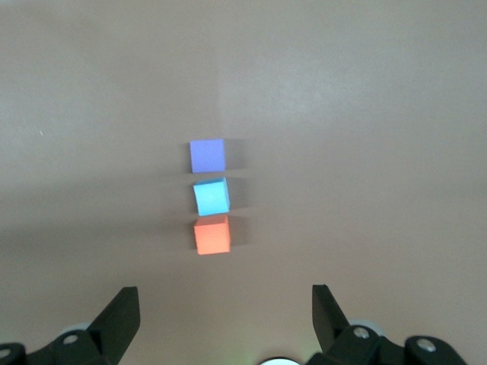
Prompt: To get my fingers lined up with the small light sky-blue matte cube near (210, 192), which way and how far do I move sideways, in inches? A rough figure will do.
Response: Left 2 inches

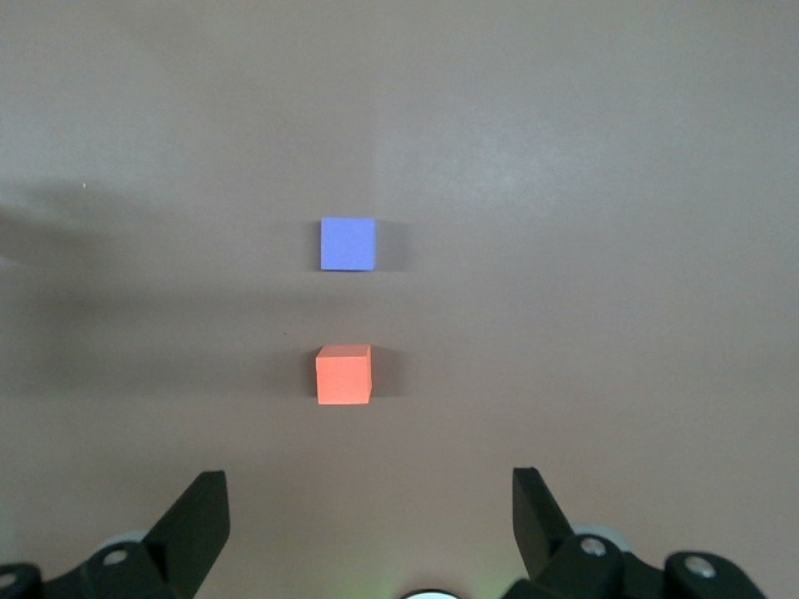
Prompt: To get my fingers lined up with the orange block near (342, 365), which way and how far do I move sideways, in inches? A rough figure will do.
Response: Left 2 inches

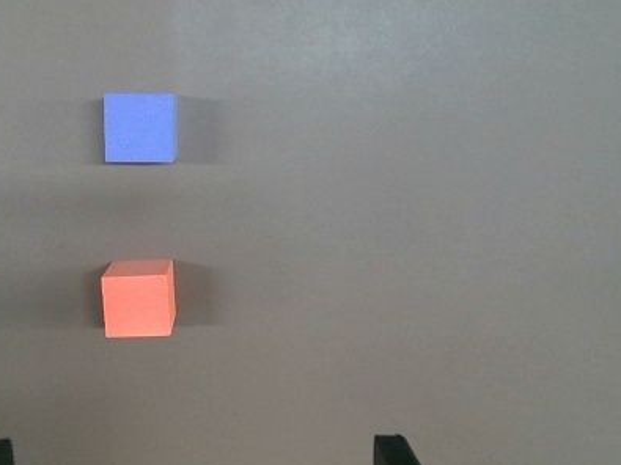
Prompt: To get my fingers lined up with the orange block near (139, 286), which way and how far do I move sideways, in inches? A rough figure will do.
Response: Left 3 inches

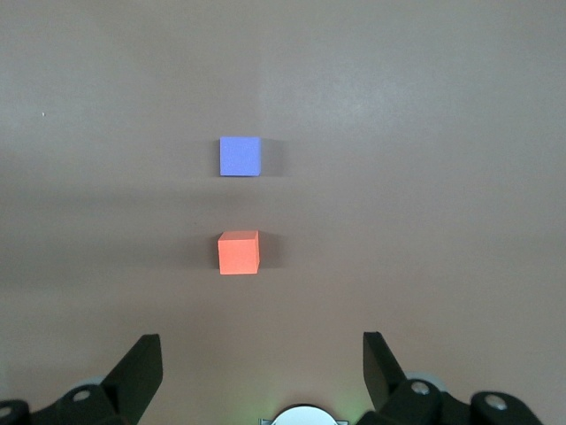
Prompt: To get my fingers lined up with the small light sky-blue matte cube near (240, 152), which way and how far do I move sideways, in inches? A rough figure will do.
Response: Left 2 inches

